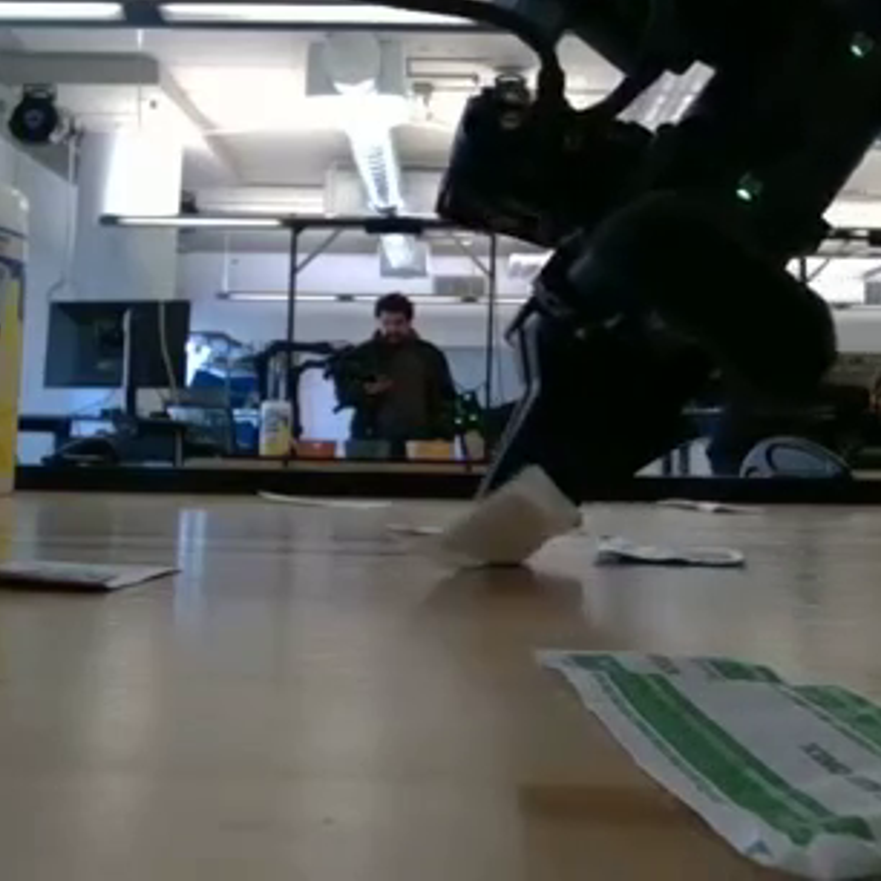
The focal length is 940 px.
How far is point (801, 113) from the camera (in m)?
0.284
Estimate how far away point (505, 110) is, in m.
0.265
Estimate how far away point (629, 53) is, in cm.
30.1
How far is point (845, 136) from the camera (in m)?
0.289
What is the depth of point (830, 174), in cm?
29.1
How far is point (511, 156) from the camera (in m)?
0.267
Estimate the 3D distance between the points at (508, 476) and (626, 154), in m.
0.105
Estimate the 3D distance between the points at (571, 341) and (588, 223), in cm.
4.4
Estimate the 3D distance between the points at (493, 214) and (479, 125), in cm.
4.1
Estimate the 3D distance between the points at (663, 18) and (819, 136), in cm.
5.9
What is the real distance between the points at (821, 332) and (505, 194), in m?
0.106
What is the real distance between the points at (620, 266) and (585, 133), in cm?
7.0
